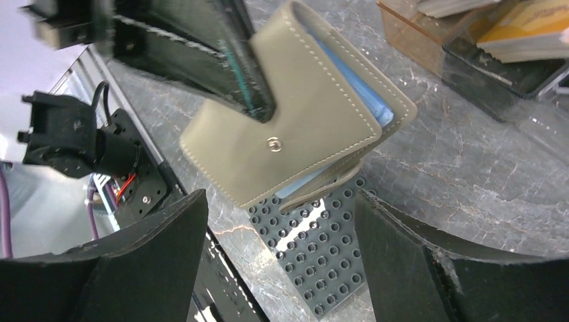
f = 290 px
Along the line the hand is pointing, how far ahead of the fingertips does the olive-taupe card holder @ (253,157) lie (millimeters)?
25 mm.
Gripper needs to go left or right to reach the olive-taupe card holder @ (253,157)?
Left.
